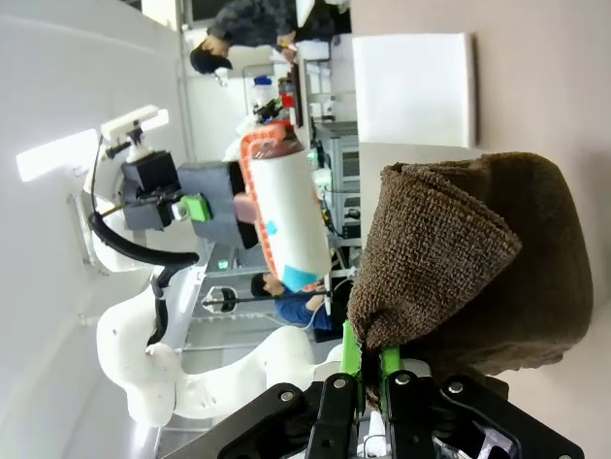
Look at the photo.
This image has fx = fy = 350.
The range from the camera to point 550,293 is 4.6 inches.
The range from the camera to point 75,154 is 88.9 inches.
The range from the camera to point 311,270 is 10.2 inches.
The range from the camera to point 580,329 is 4.5 inches.
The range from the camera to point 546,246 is 4.6 inches.
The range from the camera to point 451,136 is 10.9 inches.
